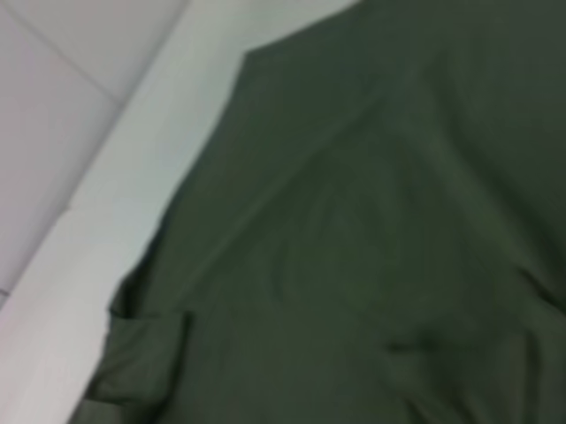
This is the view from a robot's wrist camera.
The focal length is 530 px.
> Need depth of the spot at pixel column 148, row 383 from the camera. Round it.
46cm.
> does the camera sit more than 200cm from the spot at pixel column 182, row 42
(Y/N)
N.
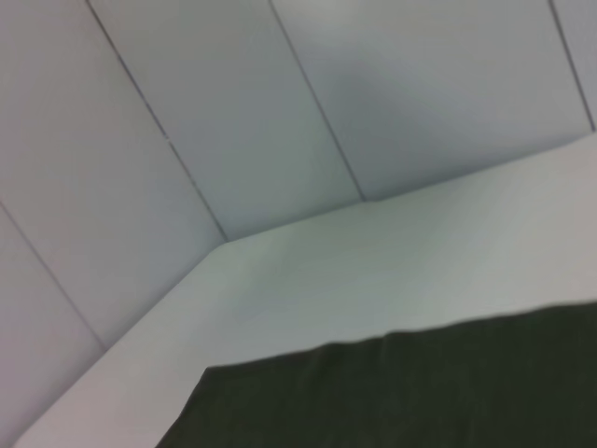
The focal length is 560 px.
> Need depth of the spot at pixel column 579, row 371 from the camera. Round it.
43cm.
> does the camera sit more than 140cm from the spot at pixel column 567, row 206
(Y/N)
N.
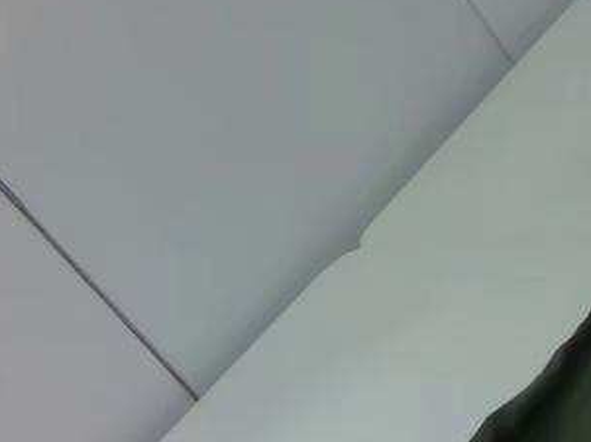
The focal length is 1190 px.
> Need depth of the spot at pixel column 193, row 20 from the camera. Round it.
87cm.
> does the camera sit more than 200cm from the spot at pixel column 442, row 0
(Y/N)
N.
